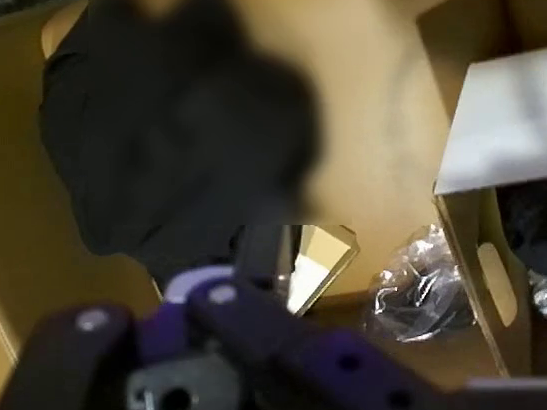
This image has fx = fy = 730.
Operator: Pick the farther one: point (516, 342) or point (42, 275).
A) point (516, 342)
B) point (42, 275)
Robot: B
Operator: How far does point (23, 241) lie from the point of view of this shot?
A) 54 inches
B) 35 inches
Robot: B
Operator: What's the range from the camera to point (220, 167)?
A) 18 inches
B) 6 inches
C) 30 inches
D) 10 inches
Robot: C
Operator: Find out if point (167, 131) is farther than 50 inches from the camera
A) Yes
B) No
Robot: B
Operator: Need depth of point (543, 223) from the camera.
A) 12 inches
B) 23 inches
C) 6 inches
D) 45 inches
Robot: B
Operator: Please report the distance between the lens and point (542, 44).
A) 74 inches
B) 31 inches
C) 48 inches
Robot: B
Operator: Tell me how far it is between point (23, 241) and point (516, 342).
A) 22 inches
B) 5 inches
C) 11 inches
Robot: A
